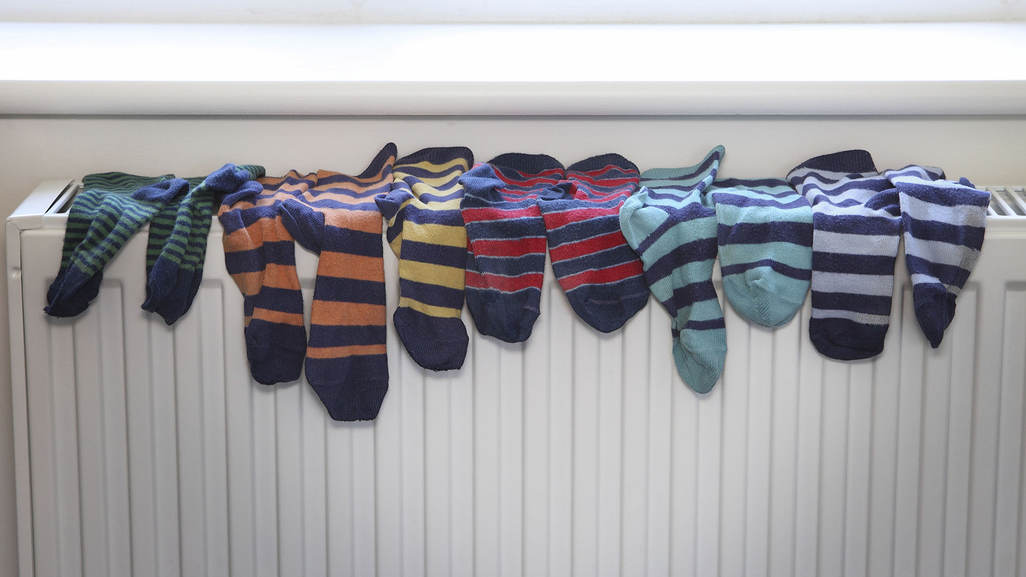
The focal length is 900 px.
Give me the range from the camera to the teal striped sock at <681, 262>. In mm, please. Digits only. 674
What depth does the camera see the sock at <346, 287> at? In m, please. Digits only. 0.681
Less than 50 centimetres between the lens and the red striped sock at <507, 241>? No.
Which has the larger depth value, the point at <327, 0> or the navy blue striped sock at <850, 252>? point at <327, 0>
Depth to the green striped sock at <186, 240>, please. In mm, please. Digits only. 682
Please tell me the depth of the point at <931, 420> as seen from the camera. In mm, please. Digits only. 696
